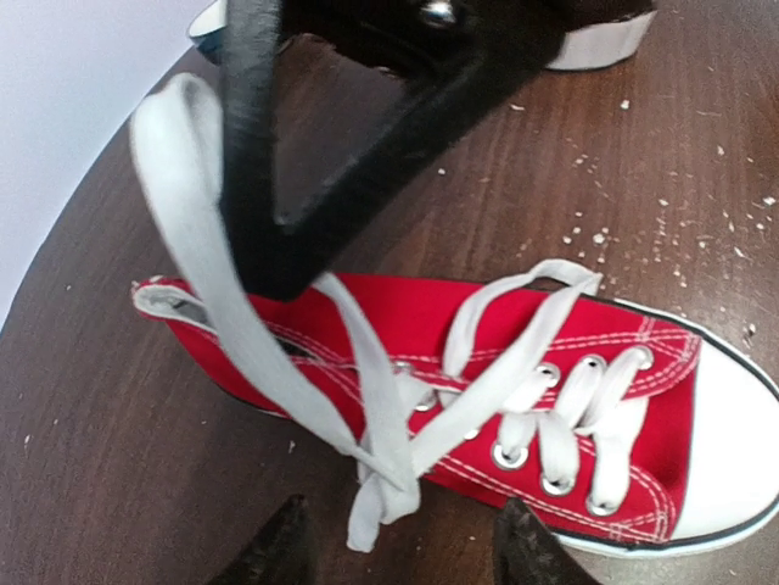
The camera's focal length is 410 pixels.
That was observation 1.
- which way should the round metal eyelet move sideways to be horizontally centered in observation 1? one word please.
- left
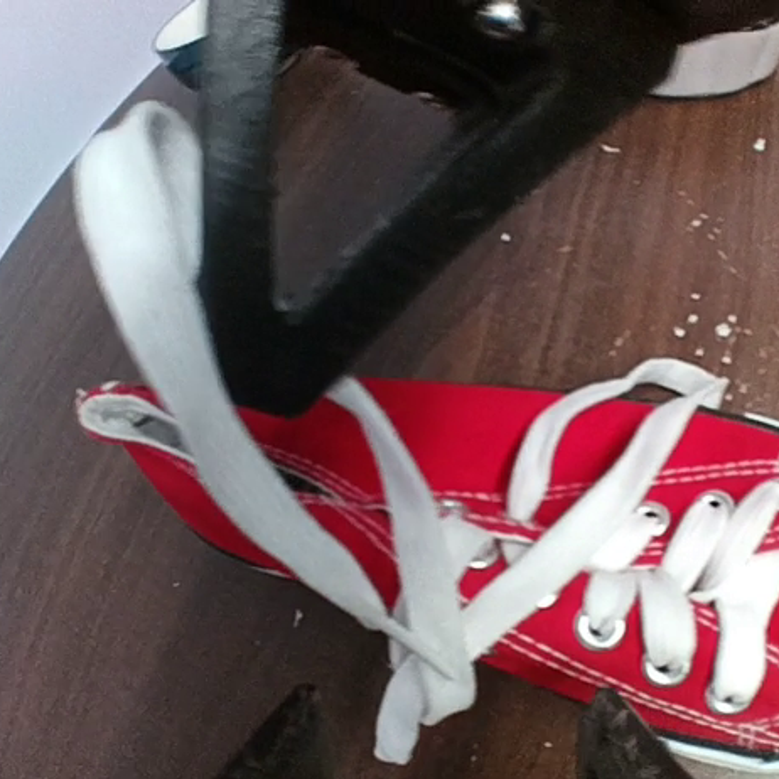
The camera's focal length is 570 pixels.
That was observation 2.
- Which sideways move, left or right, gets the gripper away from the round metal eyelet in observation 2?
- left
